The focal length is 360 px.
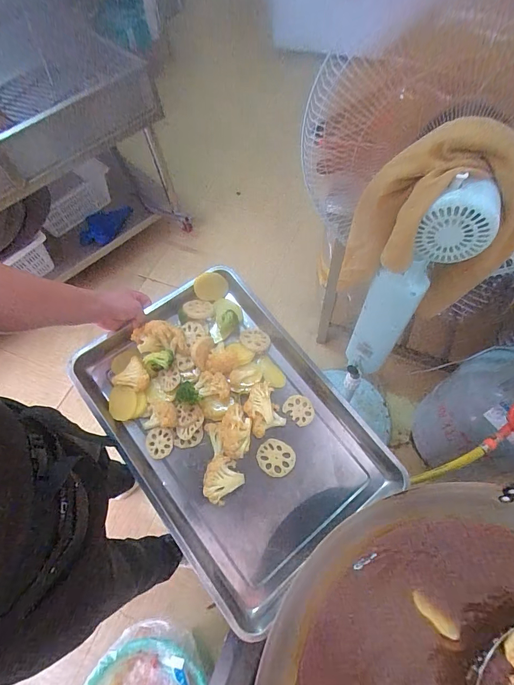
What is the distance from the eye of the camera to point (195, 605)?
3.506ft

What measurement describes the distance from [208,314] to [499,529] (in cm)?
58.8

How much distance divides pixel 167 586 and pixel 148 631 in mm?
210

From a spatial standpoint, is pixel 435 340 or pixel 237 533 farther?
pixel 435 340

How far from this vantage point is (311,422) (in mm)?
685

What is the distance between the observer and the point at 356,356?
0.79 m

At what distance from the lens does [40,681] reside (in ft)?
3.24

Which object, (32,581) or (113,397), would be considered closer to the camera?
(32,581)

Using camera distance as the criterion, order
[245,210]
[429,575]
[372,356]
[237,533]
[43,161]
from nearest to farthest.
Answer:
[429,575] → [237,533] → [372,356] → [43,161] → [245,210]

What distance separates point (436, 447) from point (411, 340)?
1.159ft

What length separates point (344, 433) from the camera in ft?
2.22

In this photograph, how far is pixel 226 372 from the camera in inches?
27.17

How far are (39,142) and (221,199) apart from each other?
0.56m

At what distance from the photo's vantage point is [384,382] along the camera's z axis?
1253 millimetres

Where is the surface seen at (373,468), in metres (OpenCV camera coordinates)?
(0.216, 0.233, 0.657)

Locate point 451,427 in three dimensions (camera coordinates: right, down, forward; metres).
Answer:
(0.492, 0.216, 0.898)

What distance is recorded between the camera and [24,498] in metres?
0.37

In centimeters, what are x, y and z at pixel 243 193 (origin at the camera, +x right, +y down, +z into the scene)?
(-4.5, -51.2, 121.8)

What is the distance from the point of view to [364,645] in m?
0.48

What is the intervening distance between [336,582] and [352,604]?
3.9 cm

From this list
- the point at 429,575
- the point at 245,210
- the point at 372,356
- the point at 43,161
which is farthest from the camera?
the point at 245,210

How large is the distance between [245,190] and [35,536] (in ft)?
3.64
